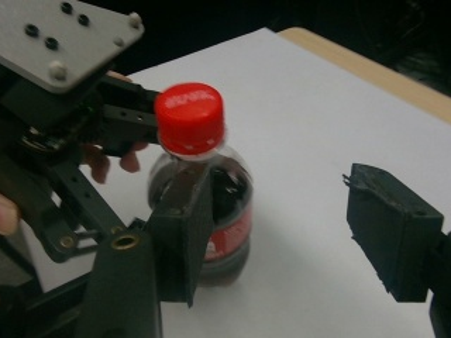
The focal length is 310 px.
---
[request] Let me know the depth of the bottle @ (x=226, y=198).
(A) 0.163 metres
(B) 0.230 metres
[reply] (A) 0.163 metres
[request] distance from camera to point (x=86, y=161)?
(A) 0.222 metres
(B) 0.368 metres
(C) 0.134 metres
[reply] (A) 0.222 metres
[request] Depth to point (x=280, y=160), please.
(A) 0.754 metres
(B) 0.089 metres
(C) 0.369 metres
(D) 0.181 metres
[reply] (C) 0.369 metres
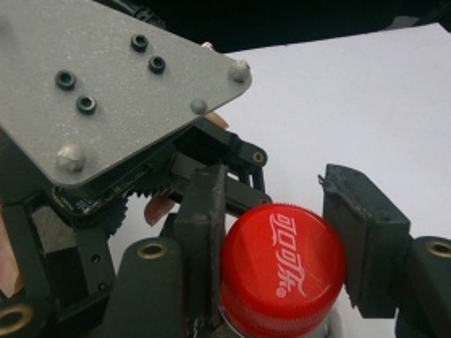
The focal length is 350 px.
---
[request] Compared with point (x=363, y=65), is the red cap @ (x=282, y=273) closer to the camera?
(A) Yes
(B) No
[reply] (A) Yes
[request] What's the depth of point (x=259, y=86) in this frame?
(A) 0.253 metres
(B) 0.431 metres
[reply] (B) 0.431 metres
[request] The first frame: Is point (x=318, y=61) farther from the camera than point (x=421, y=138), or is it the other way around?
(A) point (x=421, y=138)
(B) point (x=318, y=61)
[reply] (B) point (x=318, y=61)
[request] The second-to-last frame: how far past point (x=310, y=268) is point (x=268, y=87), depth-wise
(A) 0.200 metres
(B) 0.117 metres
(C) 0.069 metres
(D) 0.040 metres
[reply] (A) 0.200 metres
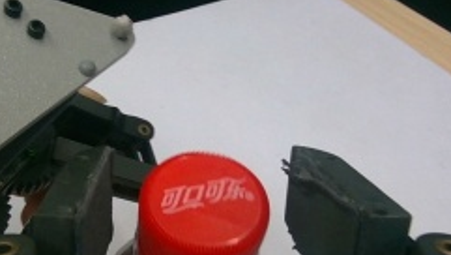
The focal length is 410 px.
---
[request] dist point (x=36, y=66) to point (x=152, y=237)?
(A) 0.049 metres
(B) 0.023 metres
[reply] (A) 0.049 metres
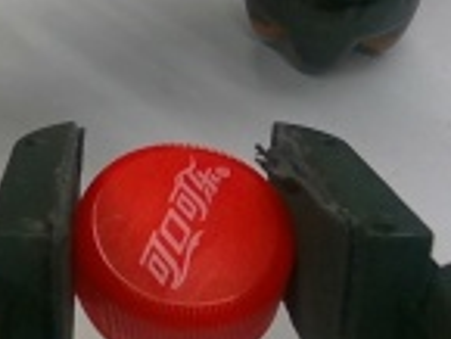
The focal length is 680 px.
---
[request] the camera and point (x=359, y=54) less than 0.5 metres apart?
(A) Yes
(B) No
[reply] (A) Yes
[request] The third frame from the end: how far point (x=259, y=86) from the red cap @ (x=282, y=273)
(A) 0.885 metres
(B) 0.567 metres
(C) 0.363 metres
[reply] (C) 0.363 metres
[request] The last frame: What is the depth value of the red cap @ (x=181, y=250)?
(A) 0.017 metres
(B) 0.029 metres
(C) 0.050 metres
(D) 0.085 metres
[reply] (D) 0.085 metres
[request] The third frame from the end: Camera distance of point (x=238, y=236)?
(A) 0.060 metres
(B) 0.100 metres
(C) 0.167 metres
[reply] (B) 0.100 metres
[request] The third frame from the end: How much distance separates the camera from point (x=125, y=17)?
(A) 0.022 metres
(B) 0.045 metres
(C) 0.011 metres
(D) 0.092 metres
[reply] (D) 0.092 metres
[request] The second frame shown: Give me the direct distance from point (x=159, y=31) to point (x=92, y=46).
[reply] 0.017 metres.
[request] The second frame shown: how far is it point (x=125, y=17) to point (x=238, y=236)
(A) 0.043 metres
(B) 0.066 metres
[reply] (B) 0.066 metres
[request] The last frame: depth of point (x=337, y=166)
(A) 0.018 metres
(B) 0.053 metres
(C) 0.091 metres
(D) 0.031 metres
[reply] (C) 0.091 metres
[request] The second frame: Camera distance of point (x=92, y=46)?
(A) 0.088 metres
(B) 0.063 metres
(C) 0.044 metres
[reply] (A) 0.088 metres
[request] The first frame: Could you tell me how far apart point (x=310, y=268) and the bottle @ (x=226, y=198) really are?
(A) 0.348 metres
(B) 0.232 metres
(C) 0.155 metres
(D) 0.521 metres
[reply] (C) 0.155 metres
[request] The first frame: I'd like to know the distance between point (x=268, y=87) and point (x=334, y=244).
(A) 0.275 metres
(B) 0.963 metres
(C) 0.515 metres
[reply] (A) 0.275 metres
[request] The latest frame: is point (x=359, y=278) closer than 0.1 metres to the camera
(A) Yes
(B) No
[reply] (A) Yes
